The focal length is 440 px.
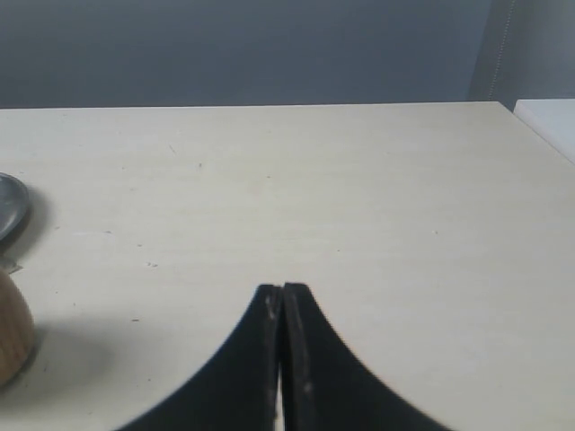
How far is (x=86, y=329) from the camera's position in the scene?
0.33 metres

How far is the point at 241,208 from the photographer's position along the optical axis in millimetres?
452

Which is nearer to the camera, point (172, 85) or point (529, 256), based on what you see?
point (529, 256)

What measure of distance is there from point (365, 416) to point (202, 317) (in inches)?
11.42

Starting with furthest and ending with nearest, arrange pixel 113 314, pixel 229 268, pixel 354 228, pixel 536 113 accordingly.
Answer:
pixel 536 113 → pixel 354 228 → pixel 229 268 → pixel 113 314

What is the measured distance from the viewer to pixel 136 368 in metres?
0.30

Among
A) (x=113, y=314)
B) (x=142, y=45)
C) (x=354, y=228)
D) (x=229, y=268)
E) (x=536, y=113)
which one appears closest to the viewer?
(x=113, y=314)

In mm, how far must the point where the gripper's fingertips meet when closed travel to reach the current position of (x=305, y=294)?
16

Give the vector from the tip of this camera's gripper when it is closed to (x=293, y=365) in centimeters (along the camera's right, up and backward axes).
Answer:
(0.2, 0.1, 3.8)

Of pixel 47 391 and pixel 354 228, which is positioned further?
pixel 354 228

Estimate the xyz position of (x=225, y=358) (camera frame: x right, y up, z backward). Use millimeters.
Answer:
(-11, -29, -80)

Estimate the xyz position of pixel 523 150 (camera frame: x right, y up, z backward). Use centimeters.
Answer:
(29.5, 5.9, -55.6)

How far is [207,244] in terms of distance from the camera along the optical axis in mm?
406

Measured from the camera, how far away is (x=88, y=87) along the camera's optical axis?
91.1 cm

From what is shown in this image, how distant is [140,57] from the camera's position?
0.88 metres

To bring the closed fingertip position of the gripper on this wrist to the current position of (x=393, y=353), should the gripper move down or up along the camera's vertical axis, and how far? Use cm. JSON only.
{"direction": "down", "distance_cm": 7.7}

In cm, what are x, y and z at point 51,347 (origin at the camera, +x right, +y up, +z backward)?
(-16.5, -10.6, -31.4)

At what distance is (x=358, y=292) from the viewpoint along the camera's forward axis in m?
0.36

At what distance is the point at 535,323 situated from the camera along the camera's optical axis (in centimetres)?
33.4

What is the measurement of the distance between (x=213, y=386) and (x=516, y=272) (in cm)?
37.3

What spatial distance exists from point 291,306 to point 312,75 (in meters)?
0.85

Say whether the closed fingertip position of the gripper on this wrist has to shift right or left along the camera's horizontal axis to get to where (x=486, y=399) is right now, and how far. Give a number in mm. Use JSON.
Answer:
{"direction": "right", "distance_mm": 127}

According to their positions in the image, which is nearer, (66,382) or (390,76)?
(66,382)

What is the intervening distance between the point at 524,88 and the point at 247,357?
40.13 inches

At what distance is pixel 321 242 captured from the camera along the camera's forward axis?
40.8 centimetres

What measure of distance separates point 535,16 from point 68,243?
2.970 feet

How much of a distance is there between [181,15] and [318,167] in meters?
0.50
